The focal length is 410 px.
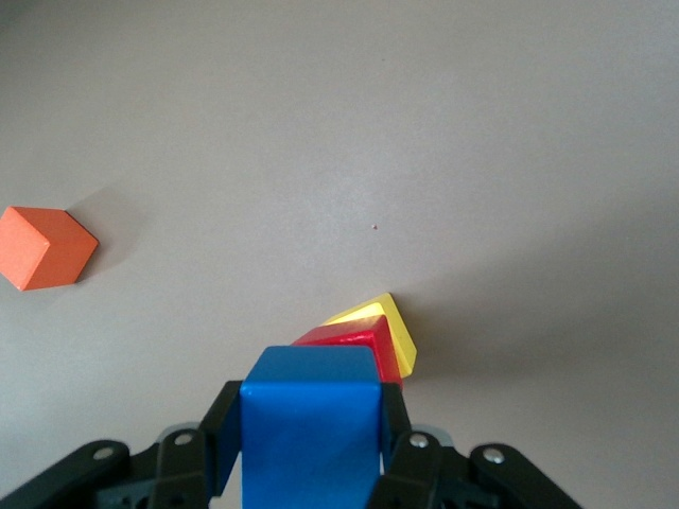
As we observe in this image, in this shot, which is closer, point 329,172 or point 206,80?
point 329,172

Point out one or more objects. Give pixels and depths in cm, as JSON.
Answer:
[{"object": "red block", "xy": [377, 336], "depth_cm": 21.1}, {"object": "blue block", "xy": [310, 429], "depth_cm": 14.0}]

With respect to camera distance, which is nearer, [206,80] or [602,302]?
[602,302]

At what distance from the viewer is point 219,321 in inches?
13.45

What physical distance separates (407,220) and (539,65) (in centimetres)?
13.4

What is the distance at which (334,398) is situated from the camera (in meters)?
0.14

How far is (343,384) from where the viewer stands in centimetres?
14.0

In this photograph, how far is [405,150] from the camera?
0.971 ft

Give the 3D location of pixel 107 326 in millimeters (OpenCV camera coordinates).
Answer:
(-213, 64, 370)

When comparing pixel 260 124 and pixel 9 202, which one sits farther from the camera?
pixel 9 202

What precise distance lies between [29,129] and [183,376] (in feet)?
0.89

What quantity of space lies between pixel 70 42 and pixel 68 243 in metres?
0.18

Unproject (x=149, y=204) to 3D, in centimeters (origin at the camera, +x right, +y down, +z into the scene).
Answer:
(-16.6, -4.5, 35.1)

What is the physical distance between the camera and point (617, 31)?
259 millimetres

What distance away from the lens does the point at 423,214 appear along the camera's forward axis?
0.969ft

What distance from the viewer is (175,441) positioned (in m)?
0.11

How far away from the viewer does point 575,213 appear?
0.889 feet

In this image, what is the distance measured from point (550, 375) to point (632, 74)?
203mm
